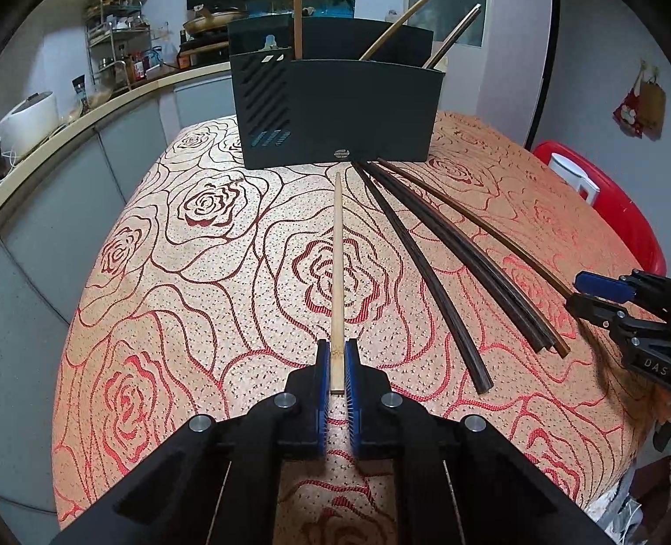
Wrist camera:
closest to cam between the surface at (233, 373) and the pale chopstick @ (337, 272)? the surface at (233, 373)
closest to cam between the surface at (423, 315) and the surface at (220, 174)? the surface at (423, 315)
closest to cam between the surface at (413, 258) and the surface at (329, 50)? the surface at (413, 258)
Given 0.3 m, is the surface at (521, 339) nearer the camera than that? yes
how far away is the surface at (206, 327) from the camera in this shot 0.136 m
